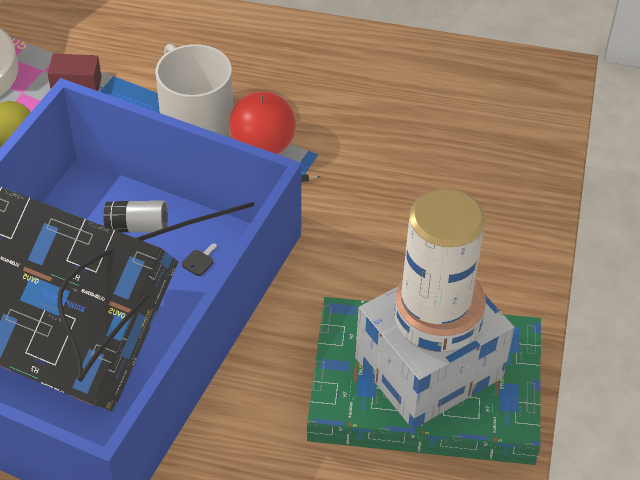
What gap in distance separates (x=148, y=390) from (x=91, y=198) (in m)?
0.372

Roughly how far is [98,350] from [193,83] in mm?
489

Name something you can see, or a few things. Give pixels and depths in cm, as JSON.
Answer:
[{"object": "key", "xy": [199, 261], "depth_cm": 145.1}]

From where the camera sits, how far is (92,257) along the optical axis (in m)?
1.307

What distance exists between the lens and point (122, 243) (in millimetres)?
1304

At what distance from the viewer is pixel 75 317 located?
4.249ft

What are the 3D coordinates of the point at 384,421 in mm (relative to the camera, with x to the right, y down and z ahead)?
(64, 179, 1291)

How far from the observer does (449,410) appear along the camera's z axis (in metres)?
1.300

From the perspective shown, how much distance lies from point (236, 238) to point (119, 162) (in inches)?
6.66

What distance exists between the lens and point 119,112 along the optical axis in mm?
1449

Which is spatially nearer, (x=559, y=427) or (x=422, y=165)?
(x=422, y=165)

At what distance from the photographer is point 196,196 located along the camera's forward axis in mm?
1501

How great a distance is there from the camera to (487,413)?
129.9 centimetres

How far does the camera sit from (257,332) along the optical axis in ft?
4.592

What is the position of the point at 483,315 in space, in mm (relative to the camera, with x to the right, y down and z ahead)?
(154, 71, 1234)

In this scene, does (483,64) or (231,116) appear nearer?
(231,116)

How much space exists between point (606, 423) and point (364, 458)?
892mm

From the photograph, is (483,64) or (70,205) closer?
(70,205)
